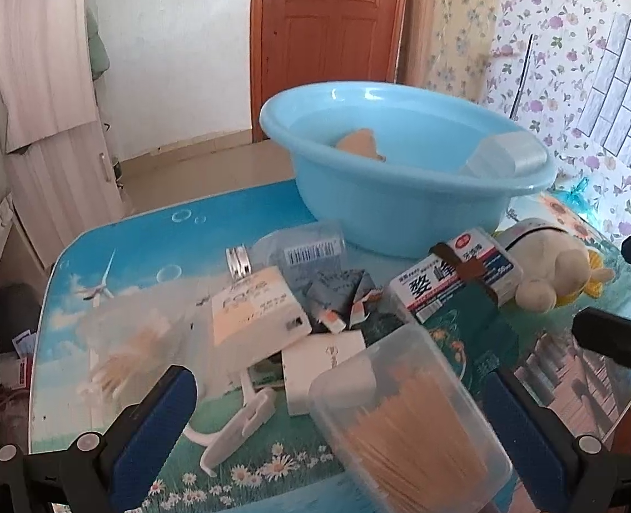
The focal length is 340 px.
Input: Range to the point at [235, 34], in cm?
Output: 131.3 centimeters
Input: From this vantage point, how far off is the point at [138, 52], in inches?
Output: 45.1 inches
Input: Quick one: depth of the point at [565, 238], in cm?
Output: 19.0 centimeters
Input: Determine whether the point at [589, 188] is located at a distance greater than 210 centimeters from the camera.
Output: no
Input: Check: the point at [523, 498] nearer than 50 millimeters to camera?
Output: no
